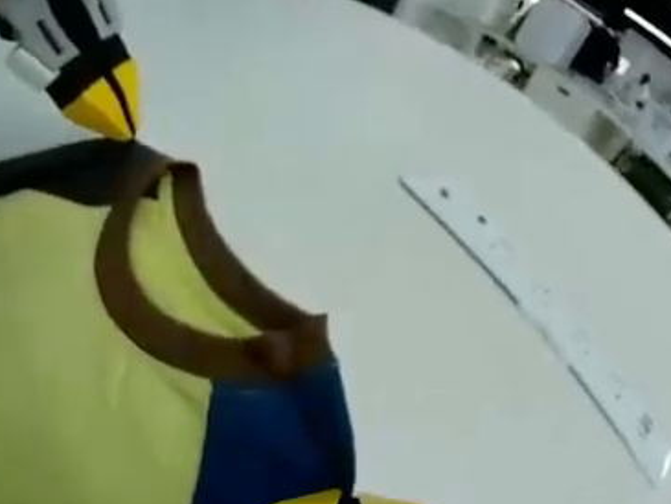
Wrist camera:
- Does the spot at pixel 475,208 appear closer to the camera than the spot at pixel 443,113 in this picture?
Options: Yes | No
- Yes
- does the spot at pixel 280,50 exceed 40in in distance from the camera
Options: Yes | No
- No
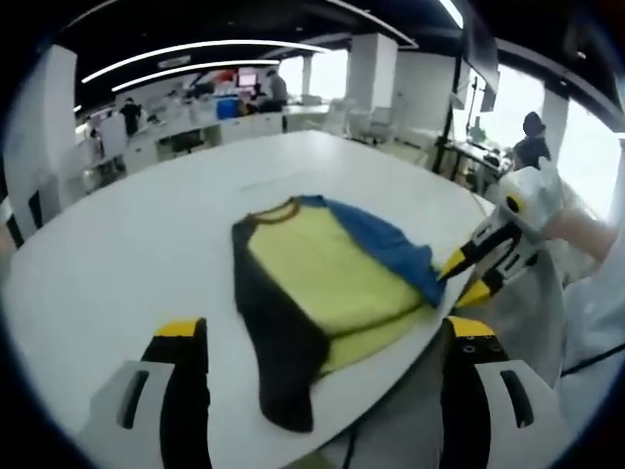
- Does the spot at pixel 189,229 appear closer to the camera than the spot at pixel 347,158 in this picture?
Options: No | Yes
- Yes
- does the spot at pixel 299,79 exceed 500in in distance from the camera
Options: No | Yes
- No
